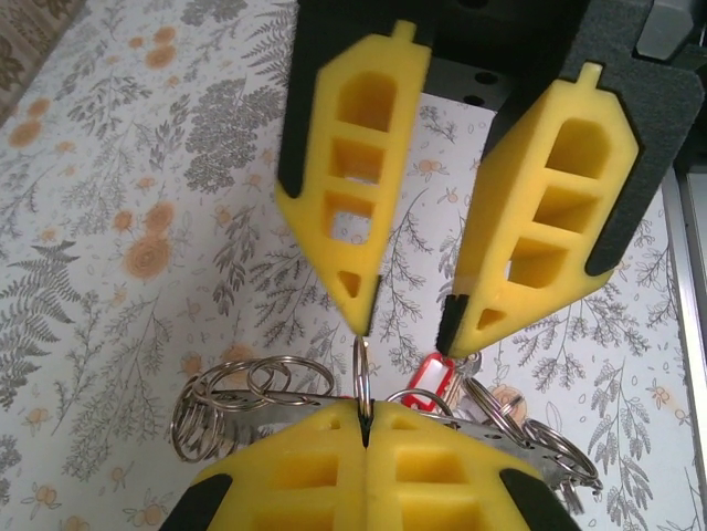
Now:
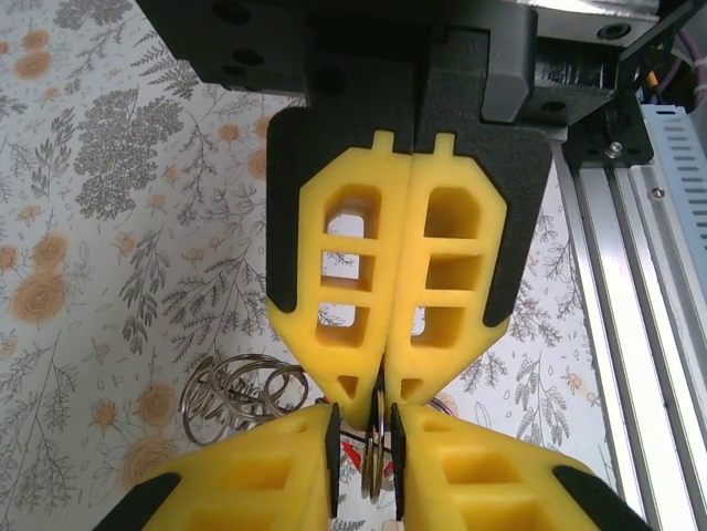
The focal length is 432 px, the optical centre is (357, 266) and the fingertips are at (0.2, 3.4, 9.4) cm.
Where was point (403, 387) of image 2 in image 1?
[483, 317]
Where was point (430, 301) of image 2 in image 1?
[533, 234]
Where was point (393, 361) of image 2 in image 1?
[482, 286]
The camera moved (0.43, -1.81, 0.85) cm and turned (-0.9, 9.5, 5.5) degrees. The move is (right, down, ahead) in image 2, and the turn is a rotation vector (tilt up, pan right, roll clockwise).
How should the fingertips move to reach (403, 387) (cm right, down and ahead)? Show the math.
Same point in image 1: (483, 317)
Lens distortion: small
With the camera's turn undone = (483, 317) rotated by (0.9, -9.5, -5.5) degrees = (412, 300)
Disparity in y = 300 - 387 = -87 px
Pixels from centre = 300 - 266 = 34 px
Depth = (focal length × move down - pixels from centre × move ahead) / disparity = (432 × (-1.81) - 34 × 0.85) / (-87) = (-781.92 - 28.9) / (-87) = -810.82 / (-87) = 9.3 cm
Right of the camera = (x - centre x) × depth / focal length = (403 - 357) × 9.3 / 432 = 1.0 cm
Down from the camera = (y - centre y) × depth / focal length = (387 - 266) × 9.3 / 432 = 2.6 cm
From the fingertips = (right, down, depth) - fingertips = (1.0, 2.6, 9.3) - (0.2, 3.4, 9.4) = (0.8, -0.8, -0.1) cm
Is that point where the fingertips would close? yes
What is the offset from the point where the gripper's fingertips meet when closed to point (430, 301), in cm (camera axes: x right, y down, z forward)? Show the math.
Same point in image 1: (533, 234)
Lens distortion: small
With the camera's turn undone = (533, 234) rotated by (0.9, -9.5, -5.5) degrees = (450, 216)
Disparity in y = 216 - 301 = -85 px
Pixels from centre = 216 - 266 = -50 px
Depth = (focal length × move down - pixels from centre × move ahead) / disparity = (432 × (-1.81) - (-50) × 0.85) / (-85) = (-781.92 - (-42.5)) / (-85) = -739.42 / (-85) = 8.7 cm
Right of the camera = (x - centre x) × depth / focal length = (430 - 357) × 8.7 / 432 = 1.5 cm
Down from the camera = (y - centre y) × depth / focal length = (301 - 266) × 8.7 / 432 = 0.7 cm
From the fingertips = (right, down, depth) - fingertips = (1.5, 0.7, 8.7) - (0.2, 3.4, 9.4) = (1.3, -2.7, -0.7) cm
Is that point where the fingertips would close? no
